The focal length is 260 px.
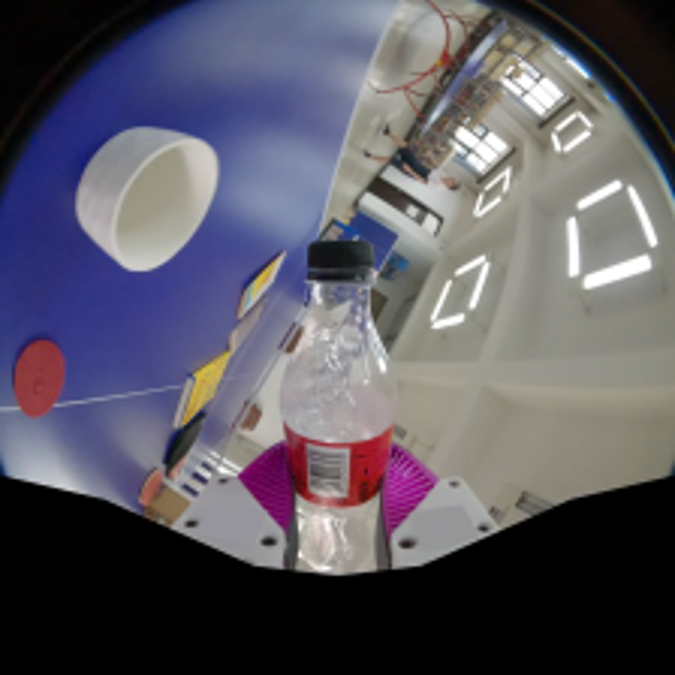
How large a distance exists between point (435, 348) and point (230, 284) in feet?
20.032

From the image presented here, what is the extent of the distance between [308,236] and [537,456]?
3.102 metres

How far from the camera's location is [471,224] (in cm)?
743.5

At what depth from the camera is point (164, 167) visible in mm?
109

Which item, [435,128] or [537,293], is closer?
[537,293]

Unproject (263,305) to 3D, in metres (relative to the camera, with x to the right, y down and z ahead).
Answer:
(-0.277, -0.115, 0.953)

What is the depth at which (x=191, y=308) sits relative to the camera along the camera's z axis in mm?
421

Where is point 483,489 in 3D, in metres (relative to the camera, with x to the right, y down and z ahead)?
(1.828, 1.919, 2.495)

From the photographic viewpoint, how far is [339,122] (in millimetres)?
460

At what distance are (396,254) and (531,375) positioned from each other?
717.3 cm

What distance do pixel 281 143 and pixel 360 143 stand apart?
14.490ft

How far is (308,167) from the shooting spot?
0.521 m

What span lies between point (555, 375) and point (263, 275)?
2.525 m

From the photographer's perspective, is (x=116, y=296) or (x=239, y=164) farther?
(x=239, y=164)

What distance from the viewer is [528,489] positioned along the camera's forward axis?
1873mm

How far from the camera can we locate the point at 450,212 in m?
7.859

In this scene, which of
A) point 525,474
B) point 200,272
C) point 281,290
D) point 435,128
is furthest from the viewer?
point 435,128

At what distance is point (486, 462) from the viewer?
9.059 ft

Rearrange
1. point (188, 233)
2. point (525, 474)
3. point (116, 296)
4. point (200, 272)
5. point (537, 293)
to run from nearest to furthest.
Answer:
point (188, 233) < point (116, 296) < point (200, 272) < point (525, 474) < point (537, 293)

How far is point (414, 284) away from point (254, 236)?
358.15 inches

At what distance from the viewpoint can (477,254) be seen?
638.4cm

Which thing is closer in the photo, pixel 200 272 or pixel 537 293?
pixel 200 272

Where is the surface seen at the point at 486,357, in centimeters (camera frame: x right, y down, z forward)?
(204.2, 28.0, 320.8)
